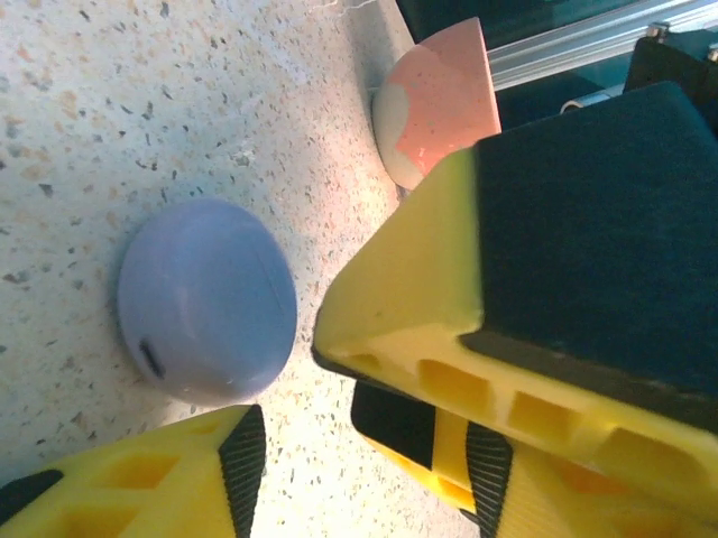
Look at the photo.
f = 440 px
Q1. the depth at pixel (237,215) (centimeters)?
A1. 10.8 centimeters.

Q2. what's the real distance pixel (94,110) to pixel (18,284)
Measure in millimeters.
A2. 42 millimeters.

